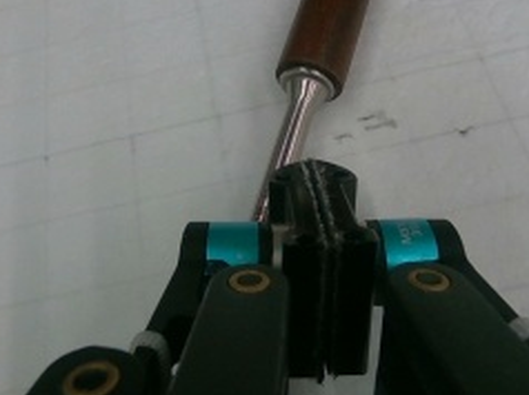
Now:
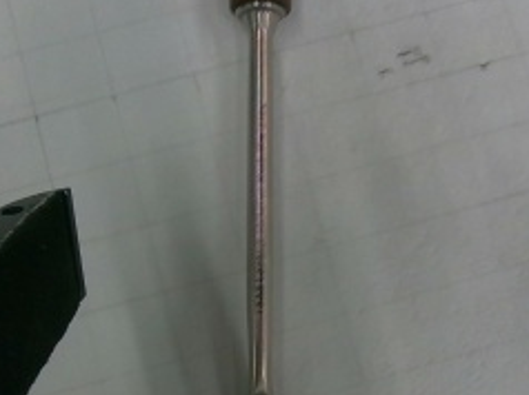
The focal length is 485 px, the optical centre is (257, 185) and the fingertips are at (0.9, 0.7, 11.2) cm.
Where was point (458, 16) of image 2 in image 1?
[430, 81]
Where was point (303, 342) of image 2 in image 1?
out of view
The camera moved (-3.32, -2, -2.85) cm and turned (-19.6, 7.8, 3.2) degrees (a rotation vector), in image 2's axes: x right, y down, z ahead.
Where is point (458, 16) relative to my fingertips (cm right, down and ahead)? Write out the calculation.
In image 1: (430, 81)
Lens distortion: small
Corrected for the turn = (430, 81) rotated by (19.6, -7.8, -3.2) degrees = (366, -115)
Disparity in y = -115 - 16 = -131 px
Pixels from centre = -115 - 185 = -300 px
Depth = (focal length * move down - pixels from centre * move ahead) / disparity = (485 * (-2) - (-300) * (-2.85)) / (-131) = (-970 - 855) / (-131) = -1825 / (-131) = 13.9 cm
Right of the camera = (x - centre x) * depth / focal length = (458 - 257) * 13.9 / 485 = 5.8 cm
Down from the camera = (y - centre y) * depth / focal length = (16 - 185) * 13.9 / 485 = -4.8 cm
From the fingertips = (right, down, depth) - fingertips = (5.8, -4.8, 13.9) - (0.9, 0.7, 11.2) = (4.9, -5.5, 2.7) cm
If I closed now, would that point be between the fingertips? no
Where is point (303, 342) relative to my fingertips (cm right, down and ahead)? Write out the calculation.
In image 1: out of view, so can't triangulate
Estimated depth: about 13.3 cm
Right of the camera = (x - centre x) * depth / focal length = (303 - 257) * 13.3 / 485 = 1.3 cm
Down from the camera = (y - centre y) * depth / focal length = (342 - 185) * 13.3 / 485 = 4.3 cm
From the fingertips = (right, down, depth) - fingertips = (1.3, 4.3, 13.3) - (0.9, 0.7, 11.2) = (0.4, 3.6, 2.1) cm
If I closed now, would that point be between the fingertips? no
